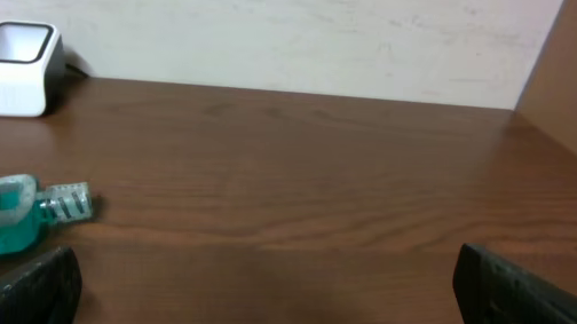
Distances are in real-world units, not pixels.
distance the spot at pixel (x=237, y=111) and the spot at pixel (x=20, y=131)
266 mm.
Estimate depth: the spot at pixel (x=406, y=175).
444 mm.
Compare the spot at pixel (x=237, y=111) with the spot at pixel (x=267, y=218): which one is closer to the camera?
The spot at pixel (x=267, y=218).
